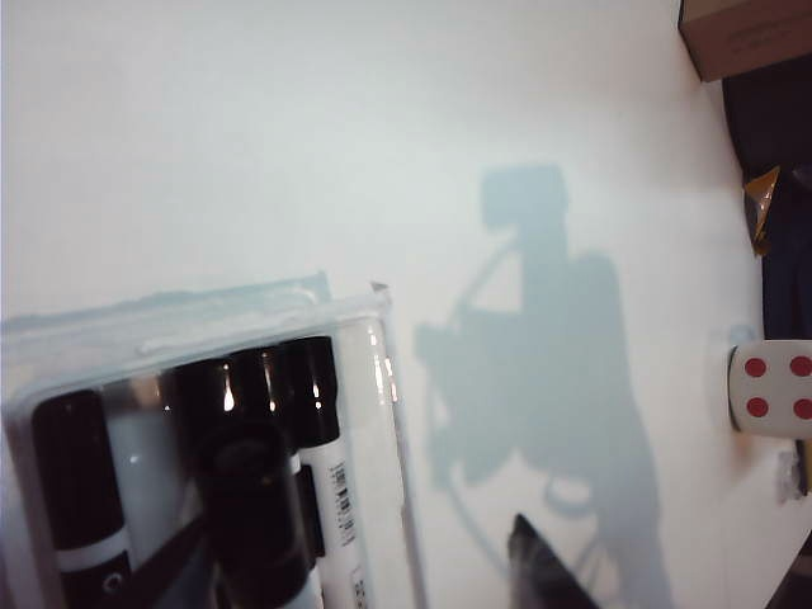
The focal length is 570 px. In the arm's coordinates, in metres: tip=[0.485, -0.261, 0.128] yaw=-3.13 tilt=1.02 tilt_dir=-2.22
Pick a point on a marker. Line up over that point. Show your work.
Marker: pixel (71, 443)
Going straight down, the gripper lands at: (221, 509)
Gap right in the image: about -0.028 m
Gap up in the image: about 0.013 m
Image right, in the arm's axes = (cos(yaw), sin(yaw)) = (cos(-3.13), sin(-3.13)) = (-1.000, -0.012)
Image up, in the arm's axes = (-sin(yaw), cos(yaw)) = (0.012, -1.000)
Move = gap right * image right + gap up * image up = -0.028 * (-1.000, -0.012) + 0.013 * (0.012, -1.000) = (0.028, -0.013) m
New position = tip + move = (0.485, -0.261) + (0.028, -0.013) = (0.513, -0.274) m
Length of the move = sqrt(0.028^2 + (-0.013)^2) = 0.031 m
Lined up before the move (within 0.02 m)? 0.031 >= 0.02, so no
